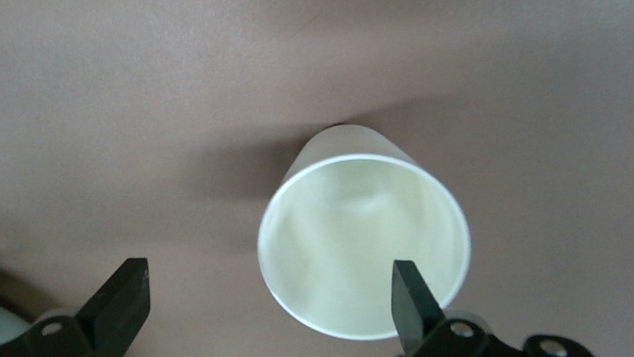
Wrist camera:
From the fingertips, the distance to the white cup comes to 3 in.
